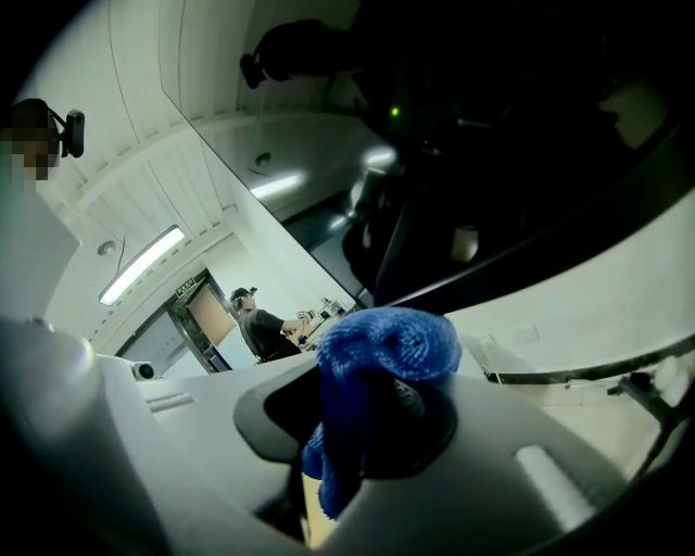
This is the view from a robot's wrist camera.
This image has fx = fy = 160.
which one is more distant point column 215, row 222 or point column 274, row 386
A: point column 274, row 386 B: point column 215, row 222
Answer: B
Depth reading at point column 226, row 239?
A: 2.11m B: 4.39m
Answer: A
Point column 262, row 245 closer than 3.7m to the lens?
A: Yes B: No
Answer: A
